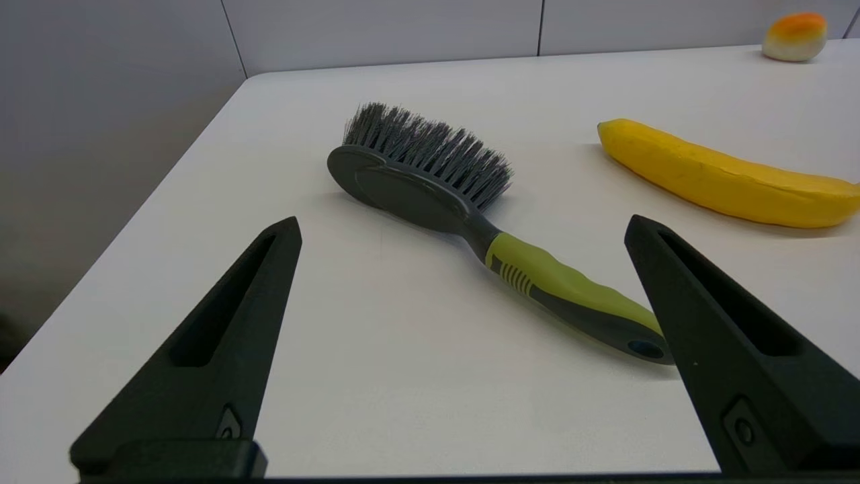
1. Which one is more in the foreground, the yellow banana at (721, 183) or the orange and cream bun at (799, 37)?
The yellow banana is closest.
